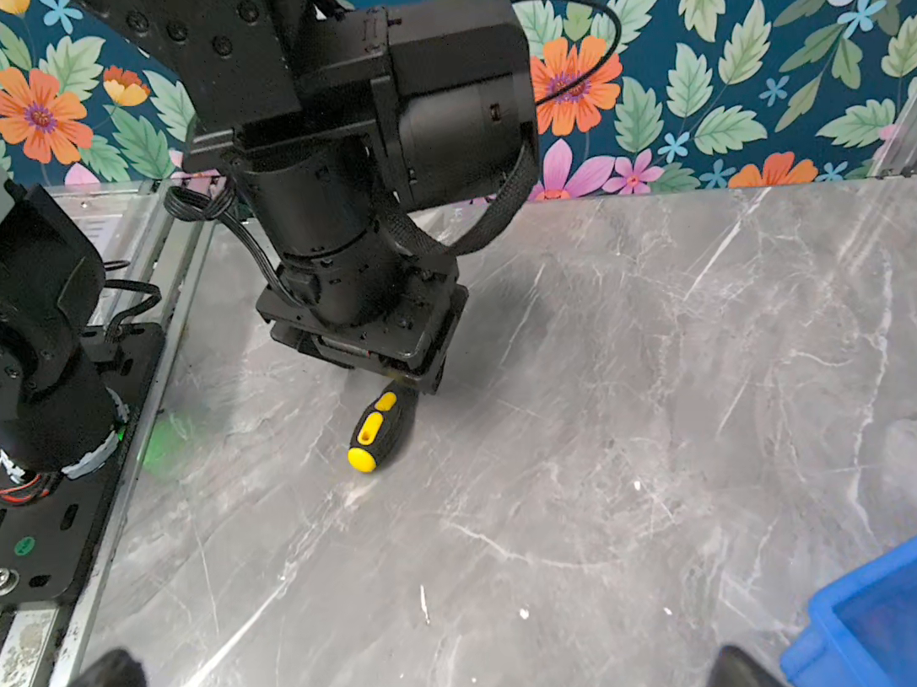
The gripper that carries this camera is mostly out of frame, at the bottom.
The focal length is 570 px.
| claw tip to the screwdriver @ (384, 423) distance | 0.260 metres |
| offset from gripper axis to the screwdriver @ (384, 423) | left 0.013 metres / down 0.109 metres |
